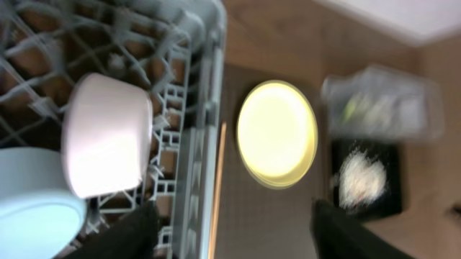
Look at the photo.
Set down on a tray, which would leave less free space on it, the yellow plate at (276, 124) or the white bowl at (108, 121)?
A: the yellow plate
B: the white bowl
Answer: A: the yellow plate
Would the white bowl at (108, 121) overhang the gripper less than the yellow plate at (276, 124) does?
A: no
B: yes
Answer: B: yes
